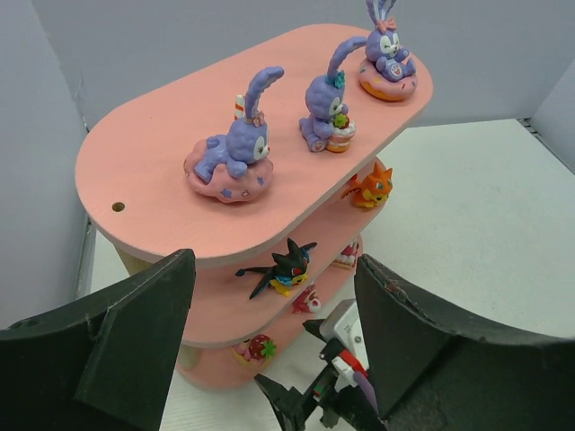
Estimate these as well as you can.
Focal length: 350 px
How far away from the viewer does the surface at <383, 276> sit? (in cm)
Roughly 11.2 cm from the viewpoint.
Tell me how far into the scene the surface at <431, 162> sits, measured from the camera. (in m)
About 0.852 m.
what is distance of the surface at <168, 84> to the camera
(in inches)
I'd say 12.5 in.
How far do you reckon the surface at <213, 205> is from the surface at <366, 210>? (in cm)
Around 27.8 cm, point to point.
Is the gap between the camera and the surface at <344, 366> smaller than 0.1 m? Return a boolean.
false
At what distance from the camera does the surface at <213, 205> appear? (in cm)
Somewhere near 24.9 cm.
